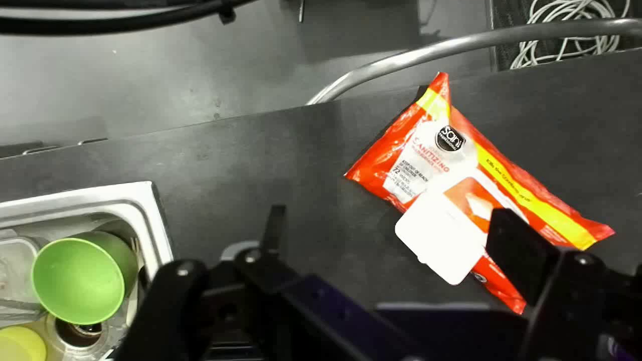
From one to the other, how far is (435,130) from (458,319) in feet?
1.150

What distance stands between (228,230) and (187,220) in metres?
0.057

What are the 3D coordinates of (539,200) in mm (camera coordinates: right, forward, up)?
(266, 451, -23)

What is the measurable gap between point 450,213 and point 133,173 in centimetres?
41.1

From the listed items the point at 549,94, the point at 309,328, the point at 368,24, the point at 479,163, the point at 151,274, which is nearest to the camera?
the point at 309,328

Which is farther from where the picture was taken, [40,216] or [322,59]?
[322,59]

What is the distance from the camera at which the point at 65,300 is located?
463 millimetres

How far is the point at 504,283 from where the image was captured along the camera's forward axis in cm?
46.6

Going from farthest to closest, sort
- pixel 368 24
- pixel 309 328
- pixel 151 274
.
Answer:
1. pixel 368 24
2. pixel 151 274
3. pixel 309 328

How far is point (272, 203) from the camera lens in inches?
19.40

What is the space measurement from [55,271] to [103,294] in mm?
63

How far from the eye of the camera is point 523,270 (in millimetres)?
133

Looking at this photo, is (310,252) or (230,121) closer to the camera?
(230,121)

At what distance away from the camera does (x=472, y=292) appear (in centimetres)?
50.8

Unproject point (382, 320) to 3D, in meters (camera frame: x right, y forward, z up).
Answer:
(0.013, 0.080, -0.030)

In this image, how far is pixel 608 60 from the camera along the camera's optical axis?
0.453 m

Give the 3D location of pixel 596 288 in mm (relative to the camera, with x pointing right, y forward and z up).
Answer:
(71, 96, -28)

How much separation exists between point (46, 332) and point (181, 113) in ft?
2.990

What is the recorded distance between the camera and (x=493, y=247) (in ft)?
0.511

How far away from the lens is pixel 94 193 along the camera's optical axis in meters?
0.483

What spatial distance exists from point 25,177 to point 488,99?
2.015 feet

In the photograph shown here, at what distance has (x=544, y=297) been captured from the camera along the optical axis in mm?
91

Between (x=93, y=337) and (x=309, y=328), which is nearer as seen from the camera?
(x=309, y=328)
